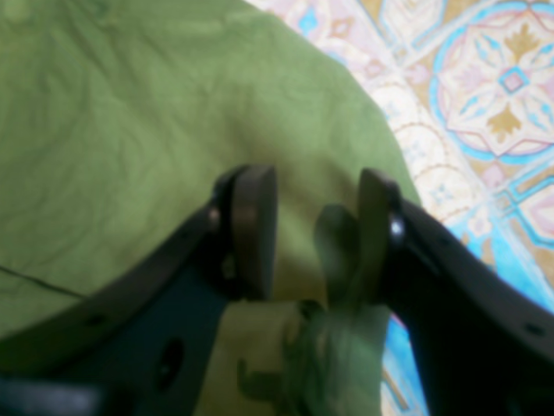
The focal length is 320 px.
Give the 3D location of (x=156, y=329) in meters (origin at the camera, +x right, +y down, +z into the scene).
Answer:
(-0.024, 0.025, 0.068)

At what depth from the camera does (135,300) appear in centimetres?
6.5

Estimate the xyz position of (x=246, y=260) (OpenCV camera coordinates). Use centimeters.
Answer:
(-0.8, 1.5, 9.3)

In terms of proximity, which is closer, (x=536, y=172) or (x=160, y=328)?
(x=160, y=328)

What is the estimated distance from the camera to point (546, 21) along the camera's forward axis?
156 mm

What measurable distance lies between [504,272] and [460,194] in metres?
0.048

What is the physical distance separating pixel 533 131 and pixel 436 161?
2.04 inches

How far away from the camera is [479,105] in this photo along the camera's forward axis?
0.540 feet

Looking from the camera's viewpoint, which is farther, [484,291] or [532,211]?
[532,211]

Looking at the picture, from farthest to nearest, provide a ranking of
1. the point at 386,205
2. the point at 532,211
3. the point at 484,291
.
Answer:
the point at 532,211
the point at 386,205
the point at 484,291

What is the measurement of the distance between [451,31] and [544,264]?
13.7 centimetres

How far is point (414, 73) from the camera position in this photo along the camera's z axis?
0.176 meters

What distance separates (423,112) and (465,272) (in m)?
0.136

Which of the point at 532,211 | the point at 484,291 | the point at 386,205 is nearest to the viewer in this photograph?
the point at 484,291

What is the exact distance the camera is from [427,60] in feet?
0.570

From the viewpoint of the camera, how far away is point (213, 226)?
0.291 ft

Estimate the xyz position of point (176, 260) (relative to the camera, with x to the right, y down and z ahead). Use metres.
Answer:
(-0.023, 0.012, 0.078)

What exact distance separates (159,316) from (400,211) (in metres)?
0.064

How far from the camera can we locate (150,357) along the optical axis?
0.218 feet

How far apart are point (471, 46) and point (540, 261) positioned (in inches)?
4.85

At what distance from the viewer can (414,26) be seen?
177 mm

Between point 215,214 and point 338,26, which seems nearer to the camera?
point 215,214

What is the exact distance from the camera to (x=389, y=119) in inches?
6.96
